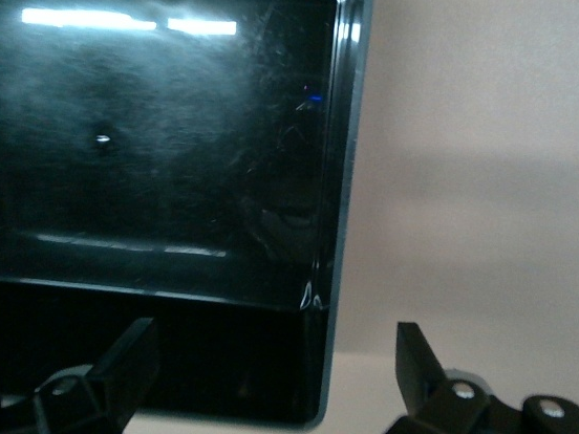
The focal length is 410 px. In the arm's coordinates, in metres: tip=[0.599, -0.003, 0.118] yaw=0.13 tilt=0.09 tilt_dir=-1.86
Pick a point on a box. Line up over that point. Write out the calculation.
Box: at (159, 140)
Spot straight below the gripper: (297, 233)
Offset right in the image ≈ -0.092 m
Offset up in the image ≈ 0.066 m
Image right, in the arm's axes = (cos(yaw), sin(yaw)) = (cos(0.13), sin(0.13)) = (0.992, 0.130)
Image up, in the arm's axes = (-sin(yaw), cos(yaw)) = (-0.130, 0.992)
Move = offset right × image right + offset up × image up = -0.092 × (0.992, 0.130) + 0.066 × (-0.130, 0.992) = (-0.100, 0.054) m
Target = tip + move = (0.599, -0.003) + (-0.100, 0.054) = (0.499, 0.051) m
Distance to move = √((-0.100)² + 0.054²) = 0.114 m
Already lined up (within 0.02 m)? 0.114 ≥ 0.02, so no
